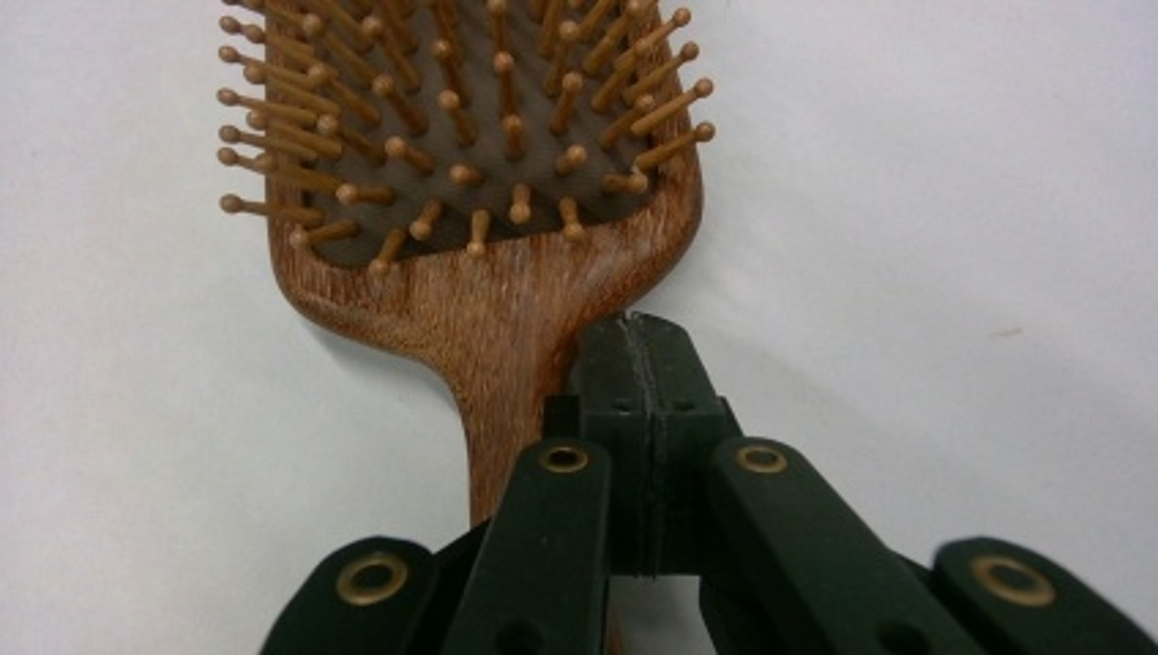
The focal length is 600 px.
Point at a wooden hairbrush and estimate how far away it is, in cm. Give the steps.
Pixel: (471, 135)
Edge pixels: (274, 260), (675, 260)
Span in pixels = 675 - 274 = 401 px
True span: about 6.4 cm
Distance from the camera = focal length * true span / span in pixels = 600 * 6.4 / 401 = 9.6 cm
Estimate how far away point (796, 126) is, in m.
0.131
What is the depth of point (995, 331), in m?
0.115
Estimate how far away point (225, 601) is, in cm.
10.3
